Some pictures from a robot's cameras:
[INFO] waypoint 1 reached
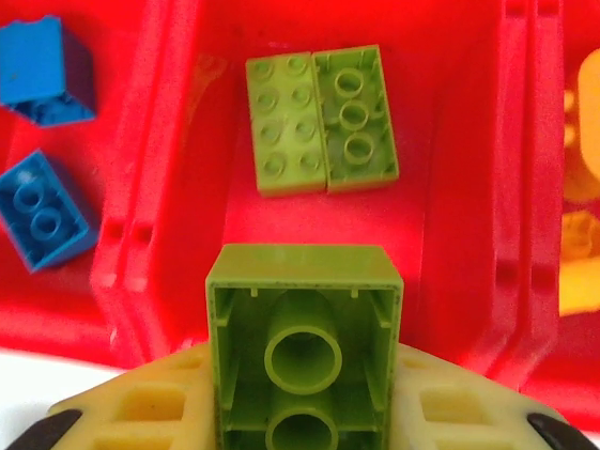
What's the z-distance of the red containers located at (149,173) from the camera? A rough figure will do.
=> 14 centimeters, roughly.
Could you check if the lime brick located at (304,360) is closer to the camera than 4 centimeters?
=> Nope.
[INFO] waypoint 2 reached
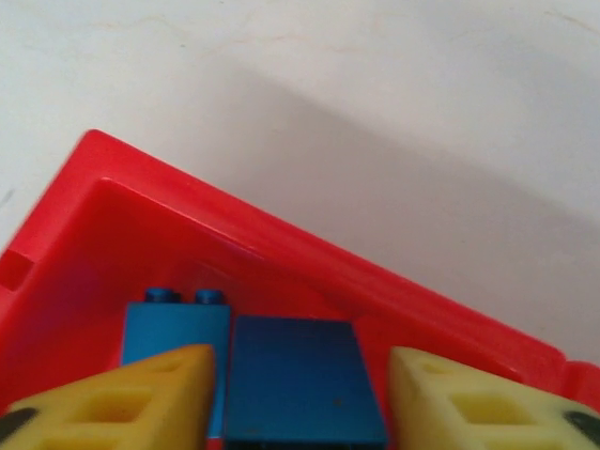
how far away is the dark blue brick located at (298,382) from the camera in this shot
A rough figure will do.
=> It's about 8 centimeters away.
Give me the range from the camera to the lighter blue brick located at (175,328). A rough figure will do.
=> Somewhere near 13 centimeters.
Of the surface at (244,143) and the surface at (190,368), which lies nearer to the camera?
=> I'd say the surface at (190,368).
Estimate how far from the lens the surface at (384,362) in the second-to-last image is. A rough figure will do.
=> It's roughly 7 centimeters from the lens.
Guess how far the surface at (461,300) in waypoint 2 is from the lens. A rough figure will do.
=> Estimated at 17 centimeters.
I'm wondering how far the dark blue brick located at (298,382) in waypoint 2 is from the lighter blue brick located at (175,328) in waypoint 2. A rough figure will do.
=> 6 centimeters or so.
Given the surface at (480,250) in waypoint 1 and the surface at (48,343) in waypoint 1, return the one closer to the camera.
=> The surface at (480,250) in waypoint 1, it seems.
